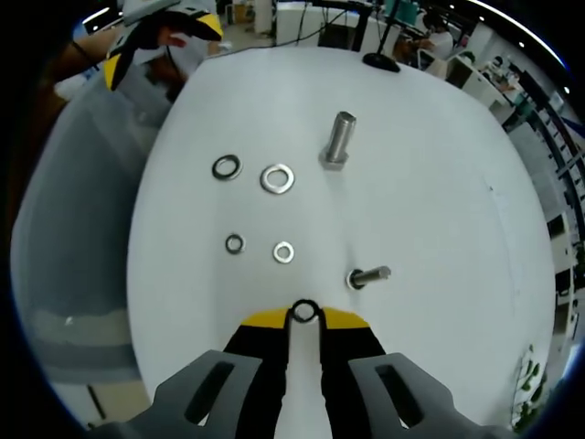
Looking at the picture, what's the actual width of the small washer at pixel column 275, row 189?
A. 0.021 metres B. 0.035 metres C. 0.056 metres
B

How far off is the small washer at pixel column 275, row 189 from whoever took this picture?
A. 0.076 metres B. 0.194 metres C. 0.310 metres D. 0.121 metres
B

